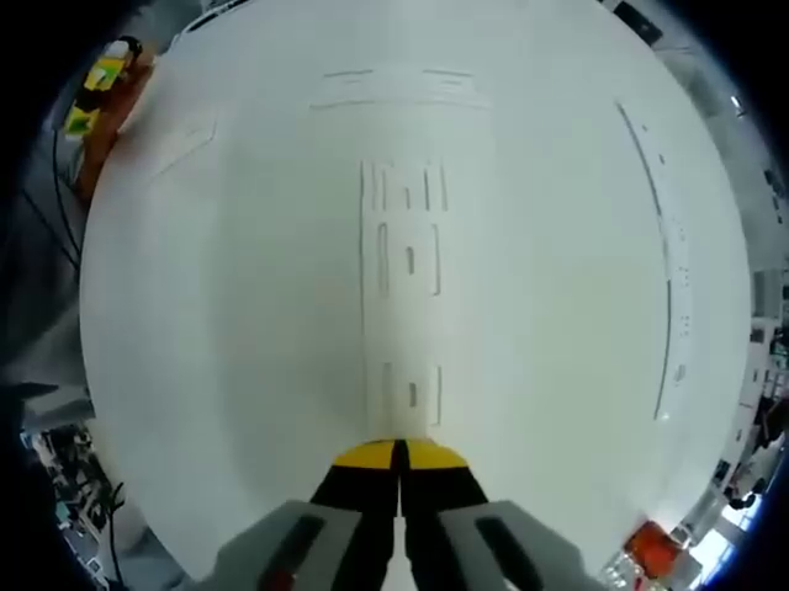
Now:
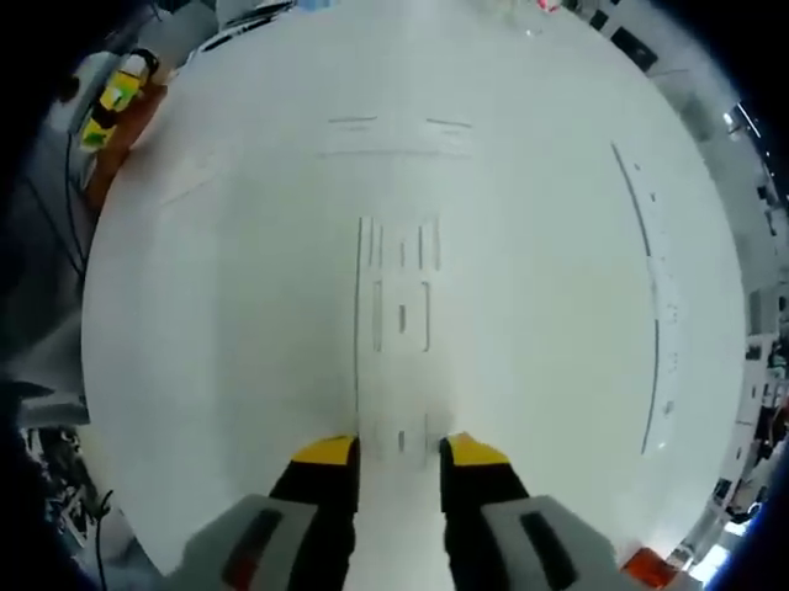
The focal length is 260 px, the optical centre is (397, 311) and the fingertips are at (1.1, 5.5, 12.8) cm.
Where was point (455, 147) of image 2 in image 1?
[457, 95]
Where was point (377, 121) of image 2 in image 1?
[375, 72]
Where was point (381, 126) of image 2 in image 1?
[378, 76]
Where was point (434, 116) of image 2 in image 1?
[434, 66]
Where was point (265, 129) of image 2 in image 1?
[258, 91]
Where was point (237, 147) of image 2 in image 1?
[230, 110]
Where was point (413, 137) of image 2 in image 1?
[412, 85]
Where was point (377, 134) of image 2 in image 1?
[375, 84]
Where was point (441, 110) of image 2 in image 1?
[441, 60]
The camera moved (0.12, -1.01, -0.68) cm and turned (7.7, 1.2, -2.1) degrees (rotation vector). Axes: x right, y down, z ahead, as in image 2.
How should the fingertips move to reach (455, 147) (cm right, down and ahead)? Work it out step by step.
In image 1: (457, 95)
Lens distortion: too large to triangulate
Depth ≈ 13.5 cm
Right of the camera ≈ 3.6 cm
Down from the camera ≈ -10.2 cm
From the fingertips = (right, down, depth) - fingertips = (3.6, -10.2, 13.5) - (1.1, 5.5, 12.8) = (2.5, -15.7, 0.7) cm
Between the fingers? no
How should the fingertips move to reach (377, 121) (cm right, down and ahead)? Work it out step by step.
In image 1: (375, 72)
Lens distortion: too large to triangulate
Depth ≈ 13.6 cm
Right of the camera ≈ -1.3 cm
Down from the camera ≈ -12.4 cm
From the fingertips = (right, down, depth) - fingertips = (-1.3, -12.4, 13.6) - (1.1, 5.5, 12.8) = (-2.4, -17.9, 0.8) cm
Between the fingers? no
